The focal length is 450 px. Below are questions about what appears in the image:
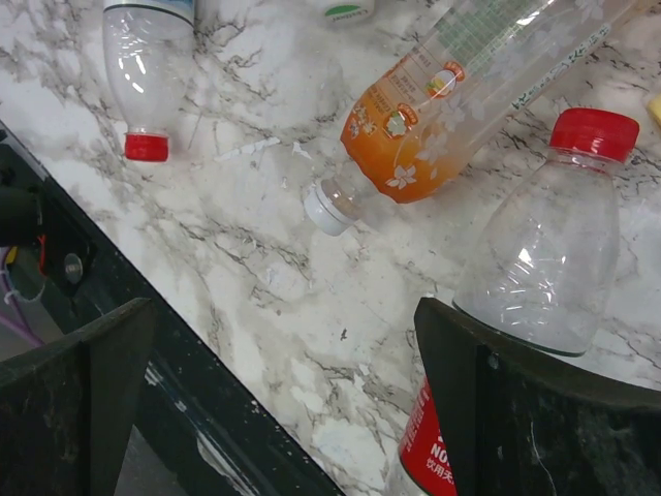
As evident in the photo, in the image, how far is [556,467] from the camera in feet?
0.23

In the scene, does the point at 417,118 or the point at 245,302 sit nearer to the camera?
the point at 417,118

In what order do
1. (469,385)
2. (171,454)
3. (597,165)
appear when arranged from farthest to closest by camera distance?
1. (171,454)
2. (597,165)
3. (469,385)

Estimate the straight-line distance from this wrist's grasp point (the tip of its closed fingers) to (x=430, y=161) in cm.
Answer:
10.9

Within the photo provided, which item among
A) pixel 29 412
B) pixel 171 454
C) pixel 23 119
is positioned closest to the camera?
pixel 29 412

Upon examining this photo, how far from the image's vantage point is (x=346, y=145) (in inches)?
9.06

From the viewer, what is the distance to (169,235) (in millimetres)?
373

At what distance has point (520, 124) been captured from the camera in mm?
246

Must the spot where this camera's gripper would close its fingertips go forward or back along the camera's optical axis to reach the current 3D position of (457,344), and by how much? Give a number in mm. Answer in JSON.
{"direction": "back", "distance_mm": 36}

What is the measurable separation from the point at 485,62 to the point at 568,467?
6.76 inches

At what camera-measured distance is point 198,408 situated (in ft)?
1.22

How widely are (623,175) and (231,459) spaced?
0.33 m

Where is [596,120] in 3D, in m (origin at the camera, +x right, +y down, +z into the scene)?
(0.112, -0.054, 0.195)

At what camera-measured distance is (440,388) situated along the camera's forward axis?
126 millimetres

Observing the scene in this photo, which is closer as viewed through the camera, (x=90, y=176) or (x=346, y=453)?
(x=346, y=453)

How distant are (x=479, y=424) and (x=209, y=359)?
0.986ft

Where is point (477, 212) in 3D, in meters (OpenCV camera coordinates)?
(0.083, -0.020, 0.259)

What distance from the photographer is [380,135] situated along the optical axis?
8.44 inches

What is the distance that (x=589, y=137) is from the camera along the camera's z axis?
196 mm

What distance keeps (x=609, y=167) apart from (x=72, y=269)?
445 mm

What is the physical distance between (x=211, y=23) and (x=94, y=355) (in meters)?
0.31

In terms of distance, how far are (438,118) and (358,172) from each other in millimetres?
91

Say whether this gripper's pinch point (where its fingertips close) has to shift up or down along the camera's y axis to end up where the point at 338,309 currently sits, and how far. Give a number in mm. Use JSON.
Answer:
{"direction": "down", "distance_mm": 22}

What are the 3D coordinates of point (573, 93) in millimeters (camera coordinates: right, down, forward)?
(123, -78, 234)

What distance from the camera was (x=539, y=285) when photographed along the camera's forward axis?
0.654 feet

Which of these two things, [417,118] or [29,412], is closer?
[29,412]

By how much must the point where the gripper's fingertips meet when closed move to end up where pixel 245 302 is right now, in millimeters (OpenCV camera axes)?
(-50, 22, 193)
